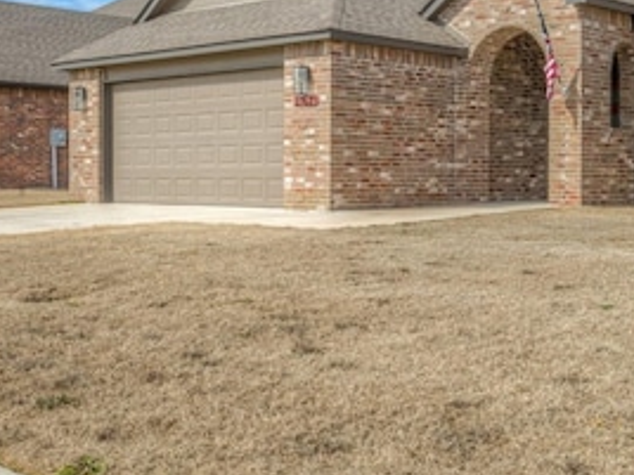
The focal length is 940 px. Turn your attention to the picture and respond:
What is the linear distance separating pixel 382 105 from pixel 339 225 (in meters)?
4.02

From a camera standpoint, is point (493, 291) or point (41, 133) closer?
point (493, 291)

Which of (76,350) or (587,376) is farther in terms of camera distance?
(76,350)

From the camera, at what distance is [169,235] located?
39.3 feet

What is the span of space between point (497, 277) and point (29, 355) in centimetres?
389

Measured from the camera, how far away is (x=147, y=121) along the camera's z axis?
19.6 metres

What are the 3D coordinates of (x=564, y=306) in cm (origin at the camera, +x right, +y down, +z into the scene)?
(186, 52, 698)

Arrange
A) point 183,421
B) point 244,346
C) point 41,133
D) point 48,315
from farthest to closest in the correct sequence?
1. point 41,133
2. point 48,315
3. point 244,346
4. point 183,421

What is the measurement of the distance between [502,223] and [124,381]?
8.24 m

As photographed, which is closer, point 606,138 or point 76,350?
point 76,350

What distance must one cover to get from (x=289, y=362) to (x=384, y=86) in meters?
11.0

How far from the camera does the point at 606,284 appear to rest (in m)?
7.76

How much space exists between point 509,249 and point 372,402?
536 centimetres

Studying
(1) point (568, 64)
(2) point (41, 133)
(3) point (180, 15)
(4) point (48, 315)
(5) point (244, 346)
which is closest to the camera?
(5) point (244, 346)

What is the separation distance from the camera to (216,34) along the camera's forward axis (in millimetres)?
17818

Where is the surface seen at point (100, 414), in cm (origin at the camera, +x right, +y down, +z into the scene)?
(-108, 90, 510)

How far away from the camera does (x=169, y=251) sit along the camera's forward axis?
10256mm

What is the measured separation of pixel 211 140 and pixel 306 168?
9.62 feet

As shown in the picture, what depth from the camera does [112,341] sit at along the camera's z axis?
21.4 feet

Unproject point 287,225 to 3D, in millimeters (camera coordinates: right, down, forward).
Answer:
(-369, -165, 12917)

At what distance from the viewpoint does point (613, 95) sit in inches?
654

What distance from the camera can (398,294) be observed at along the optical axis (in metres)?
7.59

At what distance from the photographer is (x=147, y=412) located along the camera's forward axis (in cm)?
509
